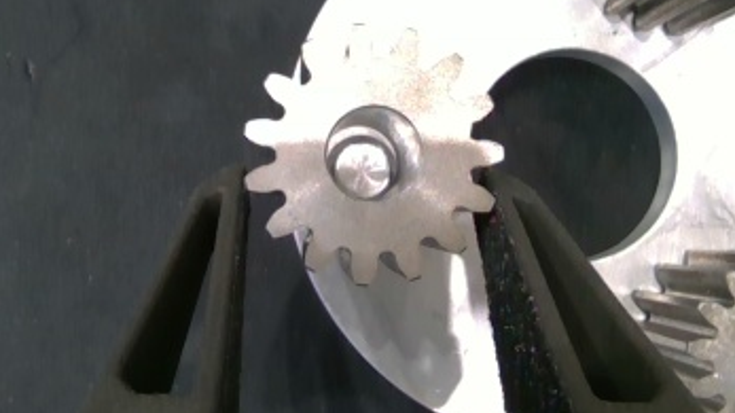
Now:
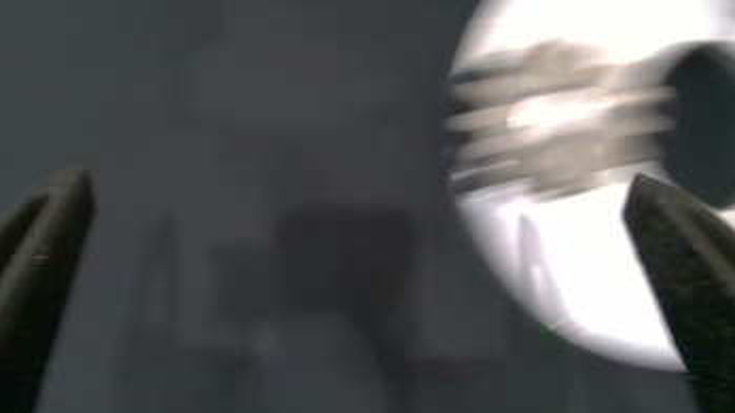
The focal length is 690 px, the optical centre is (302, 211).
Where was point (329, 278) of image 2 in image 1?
hidden
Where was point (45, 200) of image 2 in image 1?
on the gripper
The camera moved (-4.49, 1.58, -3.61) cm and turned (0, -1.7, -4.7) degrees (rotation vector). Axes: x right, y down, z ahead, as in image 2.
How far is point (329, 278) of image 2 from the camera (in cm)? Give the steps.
Match in image 1: hidden, so can't triangulate
Estimated depth ≈ 20.1 cm
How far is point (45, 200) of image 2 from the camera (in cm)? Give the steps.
Match in image 1: it moves with the camera, so can't triangulate
Estimated depth ≈ 11.2 cm
